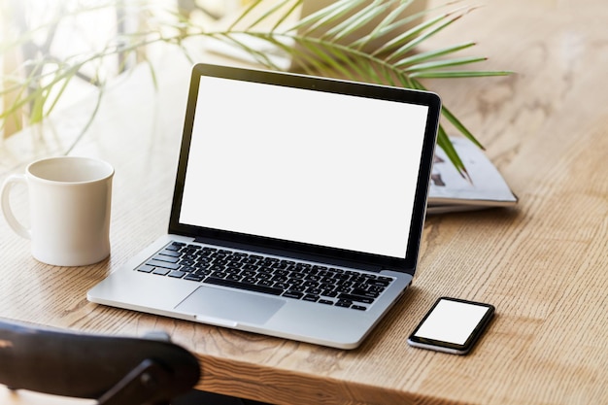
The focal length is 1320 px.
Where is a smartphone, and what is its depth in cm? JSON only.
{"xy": [452, 325], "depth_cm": 135.6}
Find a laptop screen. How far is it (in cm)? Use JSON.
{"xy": [304, 166], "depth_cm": 149.6}
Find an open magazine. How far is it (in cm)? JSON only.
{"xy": [465, 188], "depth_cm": 169.5}
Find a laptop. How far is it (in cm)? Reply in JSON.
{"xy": [288, 207], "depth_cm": 149.1}
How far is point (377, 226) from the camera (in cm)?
146.2
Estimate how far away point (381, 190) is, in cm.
146.6
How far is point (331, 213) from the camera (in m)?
1.478
